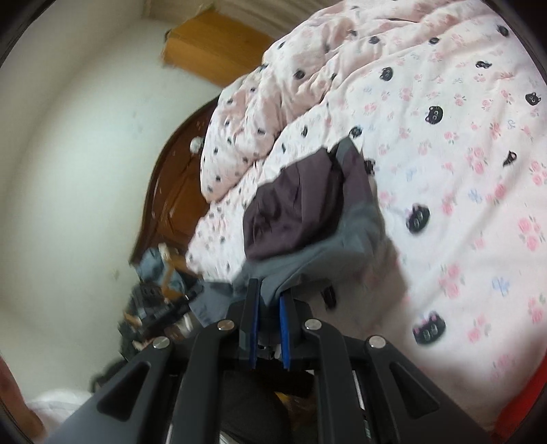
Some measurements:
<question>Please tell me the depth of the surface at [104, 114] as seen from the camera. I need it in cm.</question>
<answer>Close to 126.4 centimeters.</answer>
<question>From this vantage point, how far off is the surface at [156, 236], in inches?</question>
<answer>59.5 inches from the camera.</answer>
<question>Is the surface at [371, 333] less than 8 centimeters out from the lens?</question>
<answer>no</answer>
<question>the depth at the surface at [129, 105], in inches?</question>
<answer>Approximately 54.0 inches.</answer>
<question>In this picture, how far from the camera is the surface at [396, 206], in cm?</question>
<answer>I'd estimate 21.3 centimeters.</answer>
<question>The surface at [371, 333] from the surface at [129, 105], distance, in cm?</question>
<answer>I'd say 221.4 centimeters.</answer>
